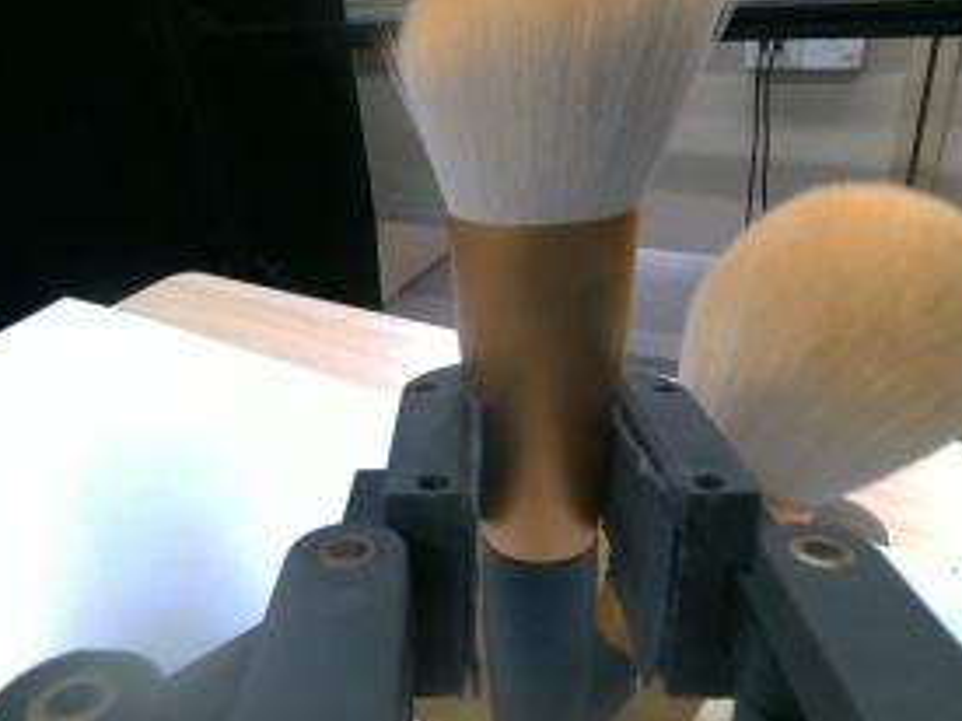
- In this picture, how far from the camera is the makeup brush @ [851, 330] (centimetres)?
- 11.0 centimetres
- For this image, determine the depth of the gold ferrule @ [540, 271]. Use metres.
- 0.078 metres
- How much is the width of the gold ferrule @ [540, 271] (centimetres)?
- 1.7 centimetres
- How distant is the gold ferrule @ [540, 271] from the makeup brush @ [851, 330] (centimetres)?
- 5.8 centimetres
